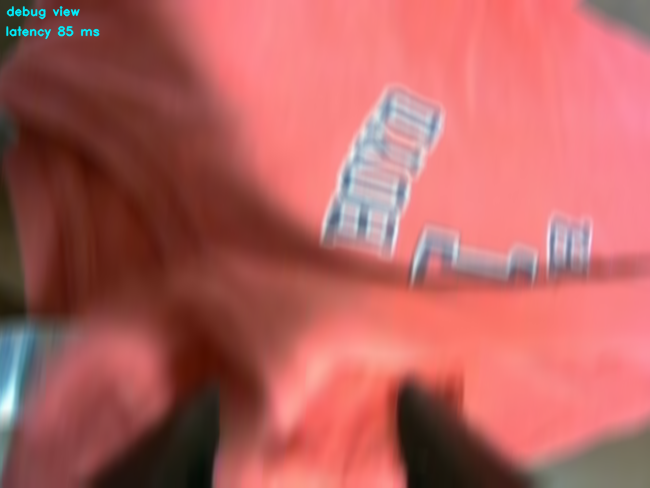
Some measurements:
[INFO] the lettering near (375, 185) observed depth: 0.236 m
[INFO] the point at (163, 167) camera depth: 0.179 m
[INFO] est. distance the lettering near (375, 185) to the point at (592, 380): 0.225 m
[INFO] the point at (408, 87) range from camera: 0.252 m
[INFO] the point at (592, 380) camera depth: 0.319 m
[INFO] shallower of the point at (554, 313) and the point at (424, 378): The point at (424, 378)
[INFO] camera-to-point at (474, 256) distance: 0.272 m
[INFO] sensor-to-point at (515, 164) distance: 0.297 m
